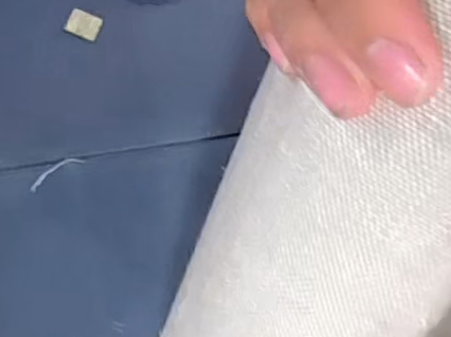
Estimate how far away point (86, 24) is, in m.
0.72
